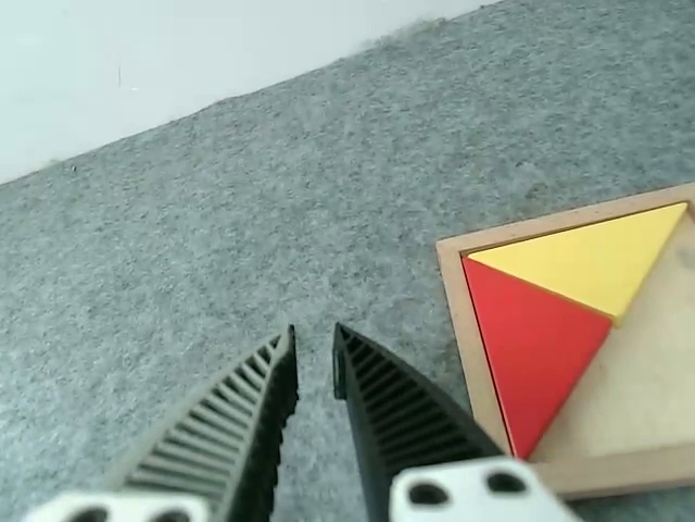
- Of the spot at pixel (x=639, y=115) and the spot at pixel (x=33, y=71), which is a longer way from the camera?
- the spot at pixel (x=33, y=71)
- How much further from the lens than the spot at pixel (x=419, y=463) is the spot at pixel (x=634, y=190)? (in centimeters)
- around 15.8 centimetres
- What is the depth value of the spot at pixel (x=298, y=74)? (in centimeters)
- around 44.0 centimetres
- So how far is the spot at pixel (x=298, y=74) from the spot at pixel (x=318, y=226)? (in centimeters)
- around 20.9 centimetres
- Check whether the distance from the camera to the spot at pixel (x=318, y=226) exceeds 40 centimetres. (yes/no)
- no
